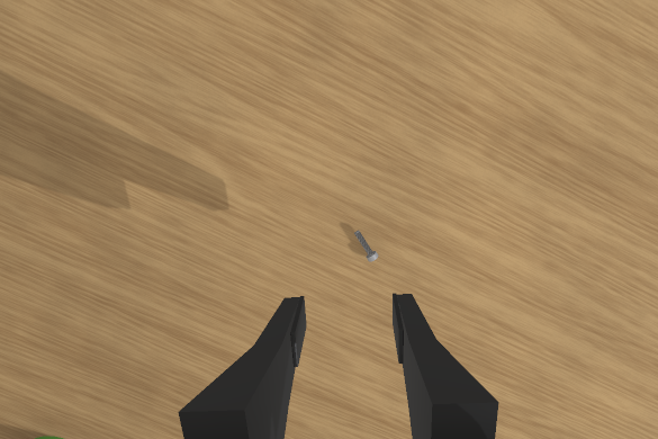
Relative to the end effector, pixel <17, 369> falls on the left.
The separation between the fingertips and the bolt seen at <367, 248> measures 4.1 cm.
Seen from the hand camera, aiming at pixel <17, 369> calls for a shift down.
